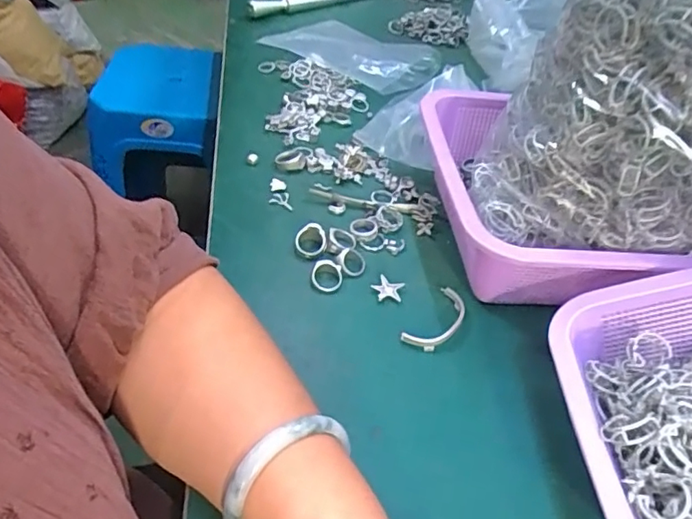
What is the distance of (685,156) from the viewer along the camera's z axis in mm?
312

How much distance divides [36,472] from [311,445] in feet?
0.358

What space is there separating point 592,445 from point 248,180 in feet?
1.121

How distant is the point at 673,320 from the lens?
0.349 m

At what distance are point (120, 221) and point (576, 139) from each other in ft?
0.865

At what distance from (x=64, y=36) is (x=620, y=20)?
1786mm

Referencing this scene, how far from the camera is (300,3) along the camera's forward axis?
0.760 metres

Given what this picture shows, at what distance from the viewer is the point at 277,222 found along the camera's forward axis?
45.3 cm

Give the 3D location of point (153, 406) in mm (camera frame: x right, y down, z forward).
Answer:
(-95, 72, 269)

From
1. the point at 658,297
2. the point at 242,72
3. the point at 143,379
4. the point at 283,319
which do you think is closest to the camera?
the point at 143,379

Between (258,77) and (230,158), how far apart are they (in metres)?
0.170

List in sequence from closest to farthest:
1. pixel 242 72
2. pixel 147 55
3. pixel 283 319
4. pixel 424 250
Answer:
1. pixel 283 319
2. pixel 424 250
3. pixel 242 72
4. pixel 147 55

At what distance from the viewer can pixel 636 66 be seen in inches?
11.85

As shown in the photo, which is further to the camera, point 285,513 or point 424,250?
point 424,250

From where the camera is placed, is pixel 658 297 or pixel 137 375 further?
pixel 658 297

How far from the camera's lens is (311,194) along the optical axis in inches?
18.81

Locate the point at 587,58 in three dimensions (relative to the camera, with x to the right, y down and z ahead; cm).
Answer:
(14.2, -11.9, 32.2)

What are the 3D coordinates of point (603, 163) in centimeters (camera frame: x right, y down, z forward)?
(16.5, -6.2, 35.1)

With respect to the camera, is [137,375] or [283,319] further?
[283,319]

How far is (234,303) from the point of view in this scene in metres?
0.303

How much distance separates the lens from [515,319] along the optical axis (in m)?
0.414

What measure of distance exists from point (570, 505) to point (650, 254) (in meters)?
0.169

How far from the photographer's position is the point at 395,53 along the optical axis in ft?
2.237
